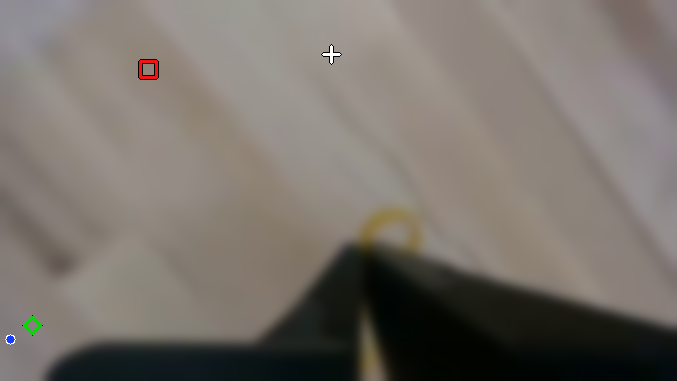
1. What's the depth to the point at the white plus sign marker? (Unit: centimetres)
17.4 cm
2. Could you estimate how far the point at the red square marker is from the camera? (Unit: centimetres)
15.4 cm
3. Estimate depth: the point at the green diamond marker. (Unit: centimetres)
13.6 cm
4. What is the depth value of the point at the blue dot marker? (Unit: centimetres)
13.4 cm
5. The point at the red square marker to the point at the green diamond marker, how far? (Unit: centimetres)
10.3 cm
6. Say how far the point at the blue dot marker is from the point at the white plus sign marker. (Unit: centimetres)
16.3 cm
